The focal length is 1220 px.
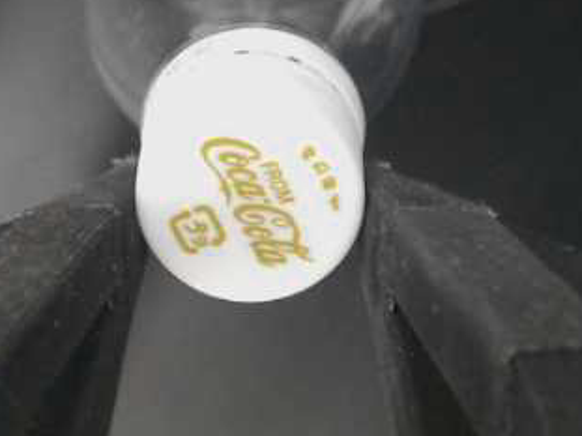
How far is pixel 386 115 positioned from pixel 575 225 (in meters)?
0.073

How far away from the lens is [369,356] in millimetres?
415

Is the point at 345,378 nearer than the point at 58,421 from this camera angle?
No

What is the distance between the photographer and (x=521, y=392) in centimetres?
9.2

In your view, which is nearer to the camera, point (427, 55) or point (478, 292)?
point (478, 292)

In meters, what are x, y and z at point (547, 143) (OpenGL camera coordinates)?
(0.080, 0.023, -0.383)

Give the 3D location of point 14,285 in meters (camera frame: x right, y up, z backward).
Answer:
(-0.024, -0.006, -0.105)

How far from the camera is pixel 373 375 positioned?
1.373ft

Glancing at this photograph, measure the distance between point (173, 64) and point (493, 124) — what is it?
22.5 centimetres

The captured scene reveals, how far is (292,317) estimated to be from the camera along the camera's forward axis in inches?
16.04

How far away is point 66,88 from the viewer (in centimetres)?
37.0

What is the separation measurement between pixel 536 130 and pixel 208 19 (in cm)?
19.9

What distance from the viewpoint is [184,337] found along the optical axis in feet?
1.345

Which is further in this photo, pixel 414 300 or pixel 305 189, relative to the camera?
pixel 305 189

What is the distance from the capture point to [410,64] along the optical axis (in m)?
0.370

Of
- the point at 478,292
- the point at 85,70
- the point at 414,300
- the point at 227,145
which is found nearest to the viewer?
the point at 478,292

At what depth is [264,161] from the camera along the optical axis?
0.504 feet

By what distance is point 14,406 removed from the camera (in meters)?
0.102

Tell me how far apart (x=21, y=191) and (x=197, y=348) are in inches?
3.15

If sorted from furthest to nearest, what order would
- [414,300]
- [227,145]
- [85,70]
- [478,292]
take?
1. [85,70]
2. [227,145]
3. [414,300]
4. [478,292]

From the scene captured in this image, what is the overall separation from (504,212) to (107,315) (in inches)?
10.47

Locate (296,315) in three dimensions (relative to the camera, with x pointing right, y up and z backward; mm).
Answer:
(2, -32, -407)

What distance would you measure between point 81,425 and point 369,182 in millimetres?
50
